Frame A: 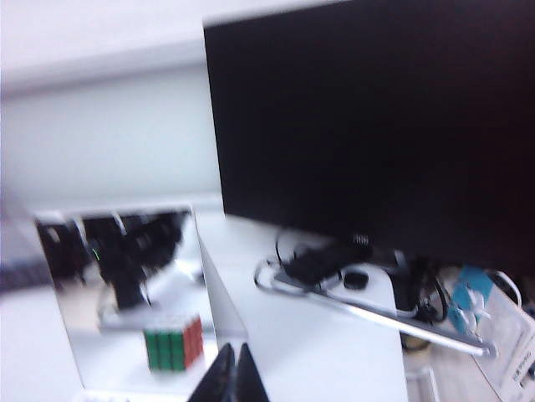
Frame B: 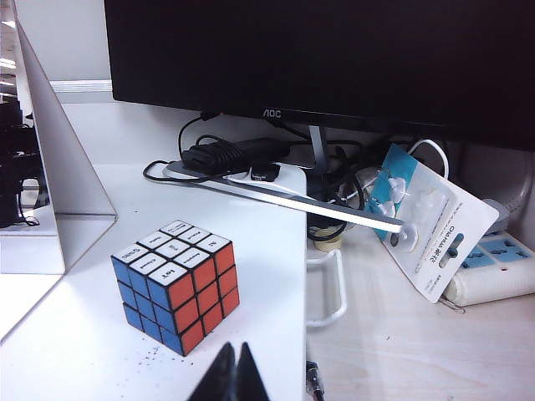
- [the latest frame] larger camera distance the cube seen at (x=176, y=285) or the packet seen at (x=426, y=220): The packet.
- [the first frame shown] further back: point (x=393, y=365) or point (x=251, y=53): Point (x=251, y=53).
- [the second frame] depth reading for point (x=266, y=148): 54.7 centimetres.
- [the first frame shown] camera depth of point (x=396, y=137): 46.3 centimetres.
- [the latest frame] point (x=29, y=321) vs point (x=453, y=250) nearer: Point (x=29, y=321).
